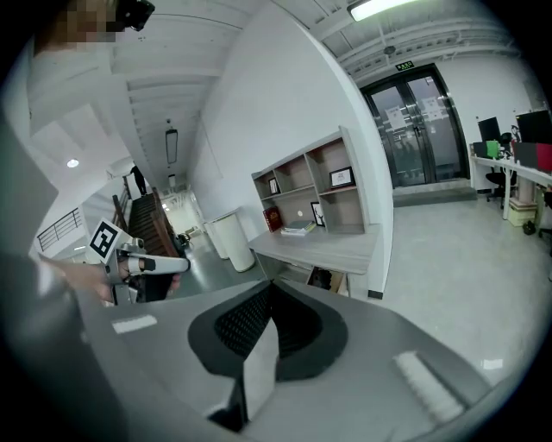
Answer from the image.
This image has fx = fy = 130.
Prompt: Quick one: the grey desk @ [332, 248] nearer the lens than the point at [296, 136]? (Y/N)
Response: Y

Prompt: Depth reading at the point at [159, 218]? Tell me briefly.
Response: The depth of the point at [159, 218] is 206 centimeters.

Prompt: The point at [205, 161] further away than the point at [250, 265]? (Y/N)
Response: Y

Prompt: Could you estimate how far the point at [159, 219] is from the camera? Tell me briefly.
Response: The camera is separated from the point at [159, 219] by 204 centimeters.

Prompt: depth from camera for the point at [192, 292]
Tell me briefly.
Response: The distance from the camera to the point at [192, 292] is 146 centimeters.

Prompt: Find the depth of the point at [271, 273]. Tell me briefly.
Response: The point at [271, 273] sits 128 centimeters from the camera.

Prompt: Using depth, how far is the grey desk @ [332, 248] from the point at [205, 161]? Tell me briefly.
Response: The distance of the grey desk @ [332, 248] from the point at [205, 161] is about 262 centimeters.

